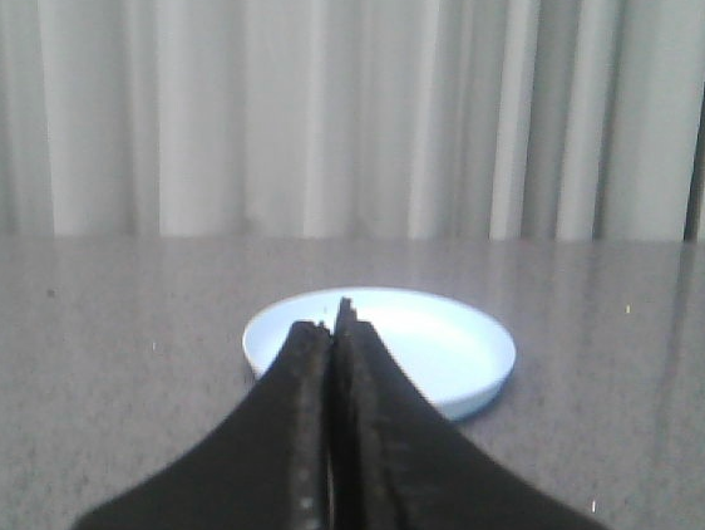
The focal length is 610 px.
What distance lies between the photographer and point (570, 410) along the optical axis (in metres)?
0.381

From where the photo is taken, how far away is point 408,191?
30.05 inches

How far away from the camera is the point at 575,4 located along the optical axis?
71.5cm

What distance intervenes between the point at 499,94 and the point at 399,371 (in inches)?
27.38

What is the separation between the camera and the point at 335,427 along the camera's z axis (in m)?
0.108

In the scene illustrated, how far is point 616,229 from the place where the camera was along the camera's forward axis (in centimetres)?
80.7

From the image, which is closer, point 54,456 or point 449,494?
point 449,494

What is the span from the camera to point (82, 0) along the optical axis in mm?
671

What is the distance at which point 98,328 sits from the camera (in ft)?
1.575

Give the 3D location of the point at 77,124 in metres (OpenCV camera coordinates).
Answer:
(-0.324, -0.164, 0.709)

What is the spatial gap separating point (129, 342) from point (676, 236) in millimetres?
662

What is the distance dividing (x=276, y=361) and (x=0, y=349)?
1.359 feet

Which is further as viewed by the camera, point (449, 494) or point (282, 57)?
point (282, 57)

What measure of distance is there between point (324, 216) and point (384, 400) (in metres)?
0.670

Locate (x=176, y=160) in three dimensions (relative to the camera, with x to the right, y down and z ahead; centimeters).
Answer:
(-20.9, -12.4, 71.9)

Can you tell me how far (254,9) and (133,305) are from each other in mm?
379

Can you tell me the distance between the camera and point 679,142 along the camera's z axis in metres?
0.755

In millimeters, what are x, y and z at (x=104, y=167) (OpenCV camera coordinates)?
(-301, -118, 735)

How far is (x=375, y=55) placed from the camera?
71.9 cm

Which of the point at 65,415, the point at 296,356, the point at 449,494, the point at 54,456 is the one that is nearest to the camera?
the point at 449,494

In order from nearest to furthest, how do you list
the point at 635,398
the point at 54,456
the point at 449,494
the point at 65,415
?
the point at 449,494
the point at 54,456
the point at 65,415
the point at 635,398

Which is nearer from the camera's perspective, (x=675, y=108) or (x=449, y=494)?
(x=449, y=494)

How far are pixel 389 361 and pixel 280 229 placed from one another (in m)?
0.676
